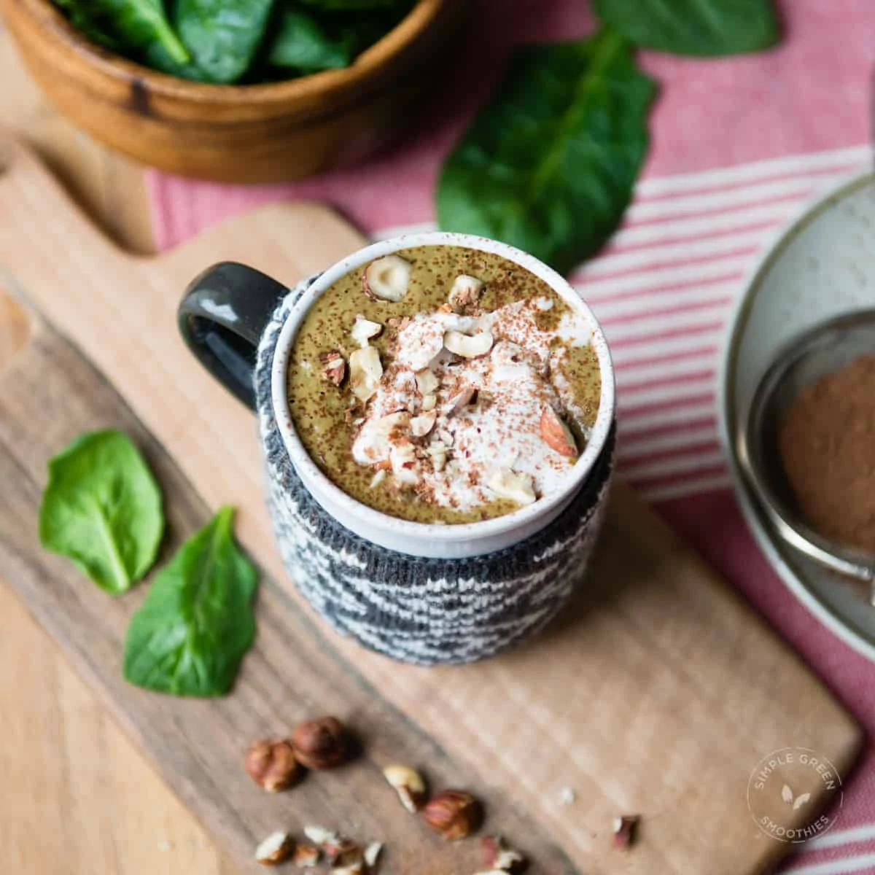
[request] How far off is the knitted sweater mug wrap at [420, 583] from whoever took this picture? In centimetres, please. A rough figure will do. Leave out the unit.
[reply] 41
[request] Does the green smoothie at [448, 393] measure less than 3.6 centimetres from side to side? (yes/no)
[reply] No
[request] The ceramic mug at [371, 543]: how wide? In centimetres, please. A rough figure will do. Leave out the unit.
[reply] 10
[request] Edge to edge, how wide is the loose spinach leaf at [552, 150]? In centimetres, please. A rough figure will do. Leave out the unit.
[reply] 6
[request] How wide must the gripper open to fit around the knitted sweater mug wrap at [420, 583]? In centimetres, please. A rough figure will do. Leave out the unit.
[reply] 8
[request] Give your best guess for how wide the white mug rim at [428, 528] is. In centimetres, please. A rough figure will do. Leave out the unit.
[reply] 8
